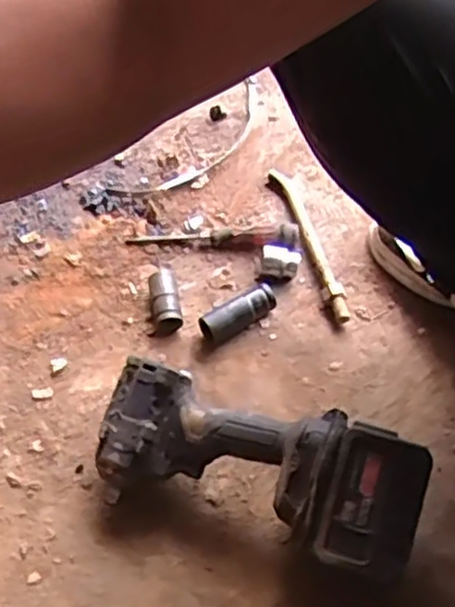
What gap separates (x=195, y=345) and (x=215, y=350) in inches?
0.80

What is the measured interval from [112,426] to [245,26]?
1.271 ft

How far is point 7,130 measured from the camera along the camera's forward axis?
12.65 inches

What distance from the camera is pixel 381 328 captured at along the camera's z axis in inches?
29.02

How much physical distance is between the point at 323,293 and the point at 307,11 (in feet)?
1.451

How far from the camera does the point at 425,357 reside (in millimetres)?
718

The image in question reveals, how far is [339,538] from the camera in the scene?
54.3 cm

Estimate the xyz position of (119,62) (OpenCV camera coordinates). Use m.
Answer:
(-0.049, -0.109, 0.327)

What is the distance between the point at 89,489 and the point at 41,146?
0.392 metres

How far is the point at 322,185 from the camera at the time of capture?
0.844 metres

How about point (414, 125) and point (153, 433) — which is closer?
point (414, 125)

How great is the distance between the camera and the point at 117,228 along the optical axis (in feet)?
2.635

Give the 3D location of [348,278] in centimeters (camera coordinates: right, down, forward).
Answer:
(12.8, -2.6, 76.9)

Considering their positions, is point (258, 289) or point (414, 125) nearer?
point (414, 125)

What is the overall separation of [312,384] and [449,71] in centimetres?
35.3

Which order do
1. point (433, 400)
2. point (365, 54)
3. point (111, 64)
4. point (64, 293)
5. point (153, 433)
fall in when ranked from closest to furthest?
point (111, 64) → point (365, 54) → point (153, 433) → point (433, 400) → point (64, 293)

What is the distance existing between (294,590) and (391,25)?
17.21 inches

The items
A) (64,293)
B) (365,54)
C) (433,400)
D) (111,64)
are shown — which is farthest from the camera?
(64,293)

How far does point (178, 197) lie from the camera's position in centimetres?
82.9

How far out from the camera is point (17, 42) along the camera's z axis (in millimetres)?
304

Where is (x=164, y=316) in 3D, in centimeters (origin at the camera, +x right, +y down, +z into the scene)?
(-6.4, 1.4, 72.7)

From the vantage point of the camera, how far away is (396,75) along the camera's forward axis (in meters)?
0.429

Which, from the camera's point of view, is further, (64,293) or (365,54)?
(64,293)
